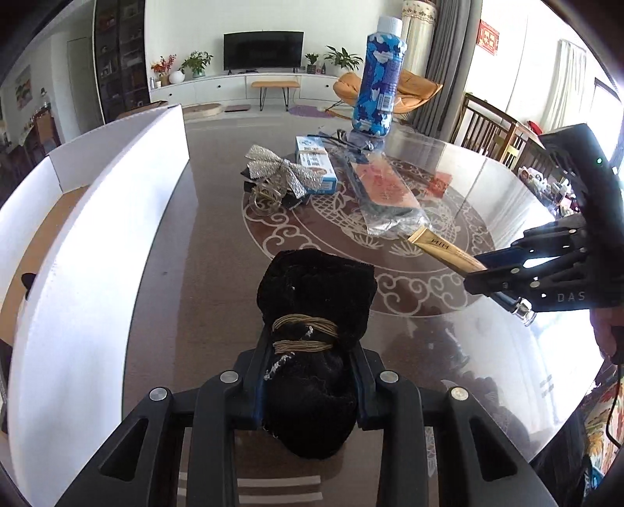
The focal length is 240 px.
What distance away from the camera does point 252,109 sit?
81.22 inches

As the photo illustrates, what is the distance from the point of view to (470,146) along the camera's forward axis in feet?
5.581

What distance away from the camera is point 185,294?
189mm

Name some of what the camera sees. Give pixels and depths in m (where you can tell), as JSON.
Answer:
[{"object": "blue-and-white carton", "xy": [316, 164], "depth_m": 0.295}, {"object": "silver bow hair clip", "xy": [281, 172], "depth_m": 0.238}, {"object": "blue camouflage bottle", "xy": [378, 82], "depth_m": 0.352}, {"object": "tall white cardboard box", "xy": [98, 234]}, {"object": "bagged phone case", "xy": [384, 187], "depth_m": 0.298}]

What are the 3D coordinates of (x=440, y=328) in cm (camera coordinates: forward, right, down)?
(18.9, 12.3, 5.3)

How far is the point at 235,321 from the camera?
0.180 meters

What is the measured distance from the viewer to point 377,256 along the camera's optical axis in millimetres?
234

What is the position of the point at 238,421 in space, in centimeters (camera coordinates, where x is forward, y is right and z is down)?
(6.2, -2.1, 4.7)

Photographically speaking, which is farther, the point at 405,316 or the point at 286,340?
the point at 405,316

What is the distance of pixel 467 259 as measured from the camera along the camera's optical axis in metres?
0.170

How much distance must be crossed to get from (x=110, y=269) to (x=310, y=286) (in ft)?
0.476

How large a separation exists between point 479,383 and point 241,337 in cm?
21.1

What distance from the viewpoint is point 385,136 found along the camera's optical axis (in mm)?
458

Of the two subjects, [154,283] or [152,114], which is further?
[152,114]

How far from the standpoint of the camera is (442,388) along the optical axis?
155 millimetres

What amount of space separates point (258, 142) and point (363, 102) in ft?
0.789

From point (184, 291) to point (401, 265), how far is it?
20.9 centimetres

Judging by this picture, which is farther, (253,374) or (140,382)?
(140,382)
